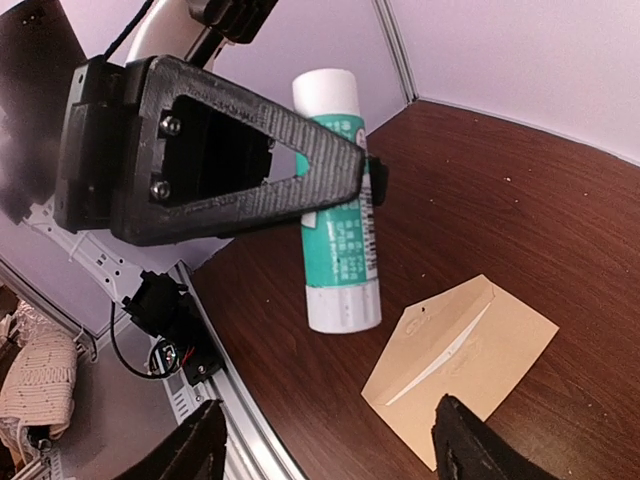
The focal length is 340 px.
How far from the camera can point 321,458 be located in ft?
1.099

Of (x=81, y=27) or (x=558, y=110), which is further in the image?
(x=558, y=110)

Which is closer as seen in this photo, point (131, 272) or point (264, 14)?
point (264, 14)

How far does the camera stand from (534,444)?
257 millimetres

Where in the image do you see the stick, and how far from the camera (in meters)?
[339, 230], 0.096 meters

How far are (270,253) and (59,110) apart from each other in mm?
491

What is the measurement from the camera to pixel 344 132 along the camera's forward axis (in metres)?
0.097

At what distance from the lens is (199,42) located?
0.124 metres

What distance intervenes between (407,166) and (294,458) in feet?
1.742

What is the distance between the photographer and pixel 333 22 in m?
0.658

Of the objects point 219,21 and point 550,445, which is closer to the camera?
point 219,21

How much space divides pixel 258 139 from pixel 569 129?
0.661 meters

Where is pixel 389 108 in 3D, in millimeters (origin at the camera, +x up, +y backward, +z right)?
(345, -851, 173)

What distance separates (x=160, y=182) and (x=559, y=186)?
0.569 metres

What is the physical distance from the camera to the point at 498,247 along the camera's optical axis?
438mm

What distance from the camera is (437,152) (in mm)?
632

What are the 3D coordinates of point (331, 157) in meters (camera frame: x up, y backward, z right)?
(0.022, -0.090, 0.002)

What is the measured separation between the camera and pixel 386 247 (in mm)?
519
